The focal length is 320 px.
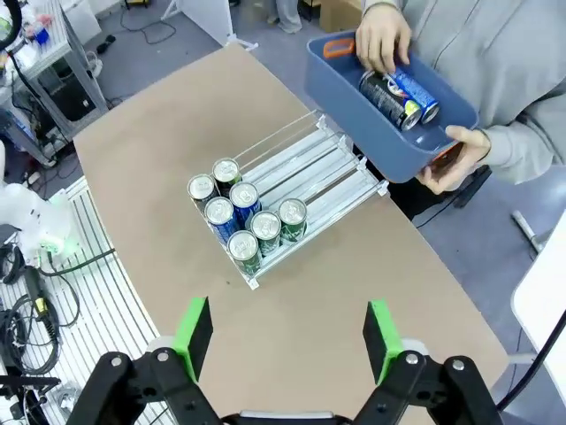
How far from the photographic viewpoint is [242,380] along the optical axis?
1.906ft

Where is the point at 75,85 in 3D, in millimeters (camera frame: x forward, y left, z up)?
(1683, 1384, 901)

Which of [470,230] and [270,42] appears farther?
[270,42]

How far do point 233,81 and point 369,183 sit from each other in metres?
0.48

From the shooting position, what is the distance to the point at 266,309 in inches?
24.85

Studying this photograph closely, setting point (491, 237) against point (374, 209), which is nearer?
point (374, 209)

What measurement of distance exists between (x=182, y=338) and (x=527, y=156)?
600 mm

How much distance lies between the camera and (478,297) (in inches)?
59.50

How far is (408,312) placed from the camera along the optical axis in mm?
625

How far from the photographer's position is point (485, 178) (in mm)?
1405

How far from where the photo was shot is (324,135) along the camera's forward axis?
2.516ft

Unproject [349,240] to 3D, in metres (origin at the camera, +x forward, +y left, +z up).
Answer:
(0.680, -0.147, -0.044)

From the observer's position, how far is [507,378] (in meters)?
1.33

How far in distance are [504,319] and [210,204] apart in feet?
5.87

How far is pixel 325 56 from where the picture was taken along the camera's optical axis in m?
0.51

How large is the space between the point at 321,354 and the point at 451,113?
51.8 centimetres

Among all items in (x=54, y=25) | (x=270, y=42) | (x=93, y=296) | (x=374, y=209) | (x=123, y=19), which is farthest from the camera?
(x=123, y=19)
